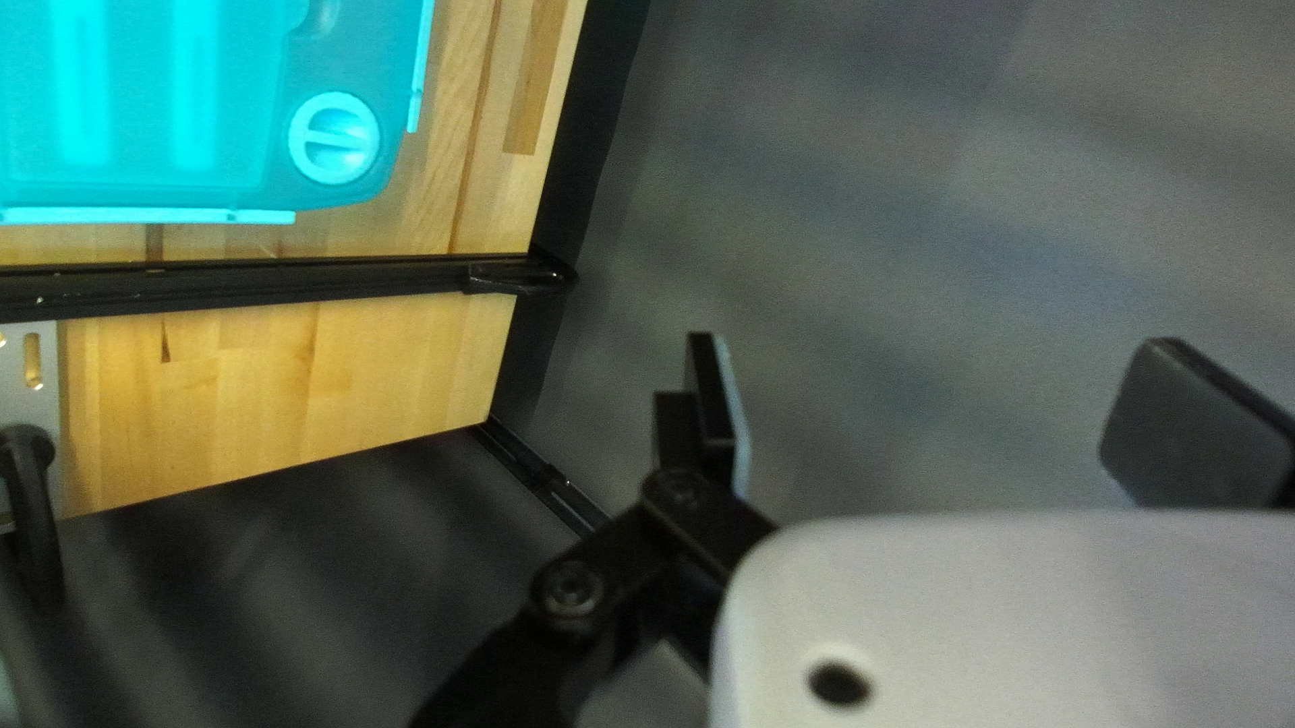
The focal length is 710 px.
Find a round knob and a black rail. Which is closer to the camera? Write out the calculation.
Round knob: pixel (332, 137), depth ≈ 31.7 cm
Black rail: pixel (270, 283), depth ≈ 39.8 cm
Compare the depths: 31.7 < 39.8
Closer: round knob
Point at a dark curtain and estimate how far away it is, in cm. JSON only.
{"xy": [917, 243], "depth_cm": 50.3}
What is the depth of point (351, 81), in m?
0.311
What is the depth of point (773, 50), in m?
0.554
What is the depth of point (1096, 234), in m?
0.439
